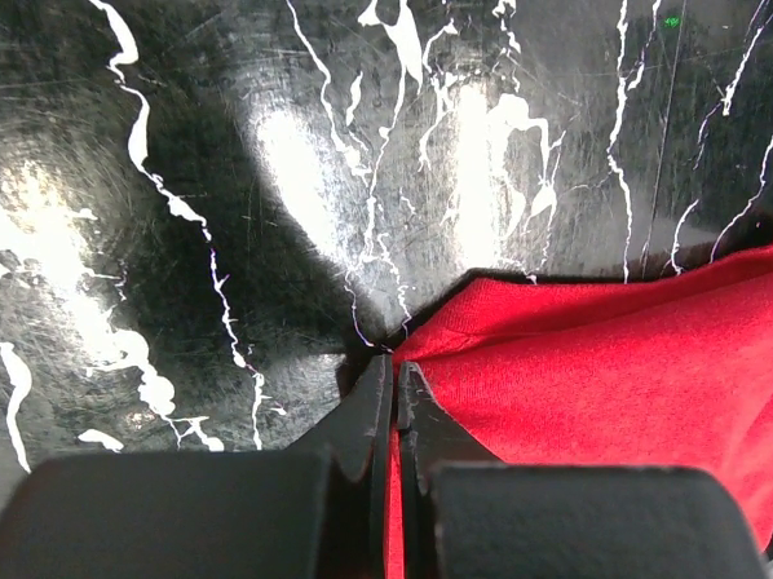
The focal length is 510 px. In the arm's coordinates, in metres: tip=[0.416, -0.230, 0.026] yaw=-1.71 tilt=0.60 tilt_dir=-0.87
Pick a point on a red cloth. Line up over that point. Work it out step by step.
Red cloth: at (684, 370)
Spot straight below the gripper: (379, 353)
Offset right in the image: about 0.107 m
Offset up in the image: about -0.014 m
Image right, in the arm's axes = (cos(yaw), sin(yaw)) = (cos(-1.71), sin(-1.71)) = (-0.139, -0.990)
Image up, in the arm's axes = (-sin(yaw), cos(yaw)) = (0.990, -0.139)
Move = offset right * image right + offset up * image up = 0.107 * (-0.139, -0.990) + (-0.014) * (0.990, -0.139) = (-0.029, -0.104) m
Goal = tip + move = (0.416, -0.230) + (-0.029, -0.104) = (0.387, -0.334) m
Length of the move = sqrt((-0.029)^2 + (-0.104)^2) = 0.108 m
Already lined up (within 0.02 m)? 0.108 >= 0.02, so no
